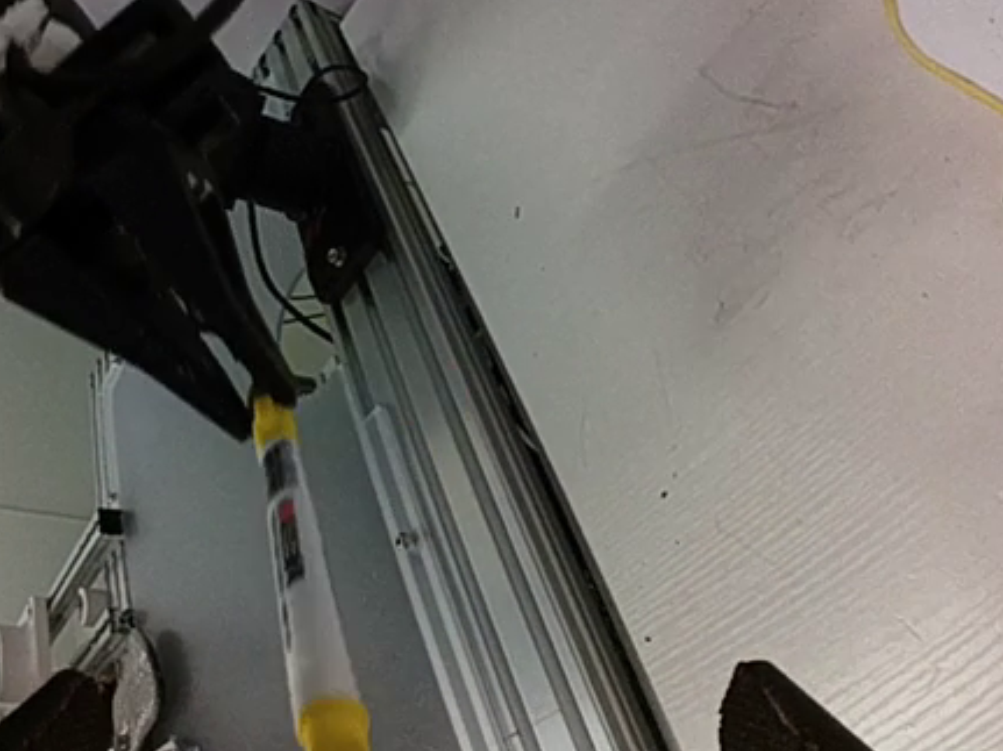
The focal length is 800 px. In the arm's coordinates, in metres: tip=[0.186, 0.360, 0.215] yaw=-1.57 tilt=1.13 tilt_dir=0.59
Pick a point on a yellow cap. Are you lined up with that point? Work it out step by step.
Yellow cap: at (275, 424)
Where the gripper would land if lowered straight down: (908, 615)
Error right in the image: about -0.091 m
Error up in the image: about 0.061 m
Image right, in the arm's axes = (cos(yaw), sin(yaw)) = (cos(-1.57), sin(-1.57)) = (0.001, -1.000)
Image up, in the arm's axes = (-sin(yaw), cos(yaw)) = (1.000, 0.001)
Move = error right * image right + error up * image up = -0.091 * (0.001, -1.000) + 0.061 * (1.000, 0.001) = (0.061, 0.091) m
Target = tip + move = (0.186, 0.360) + (0.061, 0.091) = (0.247, 0.451) m
Distance to move = sqrt(0.061^2 + 0.091^2) = 0.110 m
Lined up (within 0.02 m)? 0.110 >= 0.02, so no
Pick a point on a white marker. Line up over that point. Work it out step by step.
White marker: at (317, 617)
Where the gripper would land if lowered straight down: (908, 615)
Error right in the image: about -0.061 m
Error up in the image: about 0.013 m
Image right, in the arm's axes = (cos(yaw), sin(yaw)) = (cos(-1.57), sin(-1.57)) = (0.001, -1.000)
Image up, in the arm's axes = (-sin(yaw), cos(yaw)) = (1.000, 0.001)
Move = error right * image right + error up * image up = -0.061 * (0.001, -1.000) + 0.013 * (1.000, 0.001) = (0.013, 0.061) m
Target = tip + move = (0.186, 0.360) + (0.013, 0.061) = (0.199, 0.421) m
Distance to move = sqrt(0.013^2 + 0.061^2) = 0.062 m
Lined up before moving (within 0.02 m)? 0.062 >= 0.02, so no
